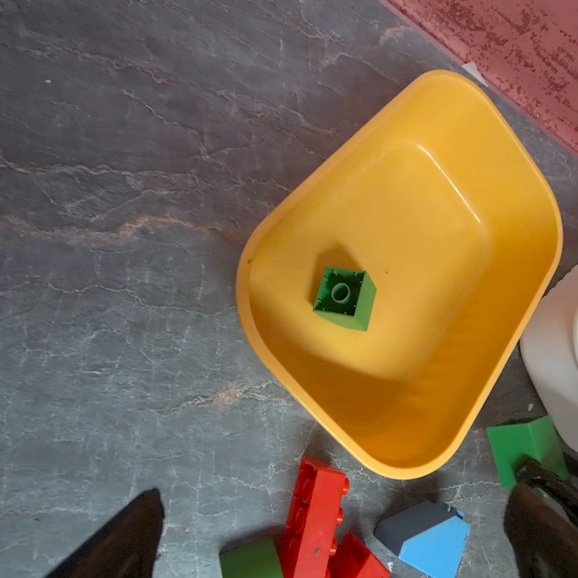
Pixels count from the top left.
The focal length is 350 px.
1. The yellow container located at <429, 205> within 40 cm of the fingers' ends?
Yes.
2. Is the long red lego located at <308, 546> left or right of the gripper, and by how much?
Left: 1.3 cm.
3. how far do I still have to push forward to be even with the long red lego located at <308, 546>
6.0 cm.
